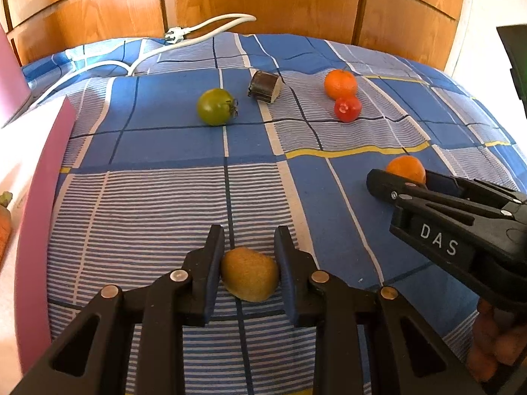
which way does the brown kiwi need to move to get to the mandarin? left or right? Right.
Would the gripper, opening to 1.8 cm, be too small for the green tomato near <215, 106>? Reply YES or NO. YES.
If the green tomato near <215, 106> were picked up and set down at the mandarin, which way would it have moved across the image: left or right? Right.
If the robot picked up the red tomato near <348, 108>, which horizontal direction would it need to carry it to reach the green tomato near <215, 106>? Left.
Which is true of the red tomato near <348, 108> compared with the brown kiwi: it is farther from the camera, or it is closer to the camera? Farther.
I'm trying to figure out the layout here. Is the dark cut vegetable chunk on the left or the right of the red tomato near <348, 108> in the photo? Left.
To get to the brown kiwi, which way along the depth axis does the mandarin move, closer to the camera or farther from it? Closer.
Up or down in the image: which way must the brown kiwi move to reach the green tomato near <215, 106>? Up.
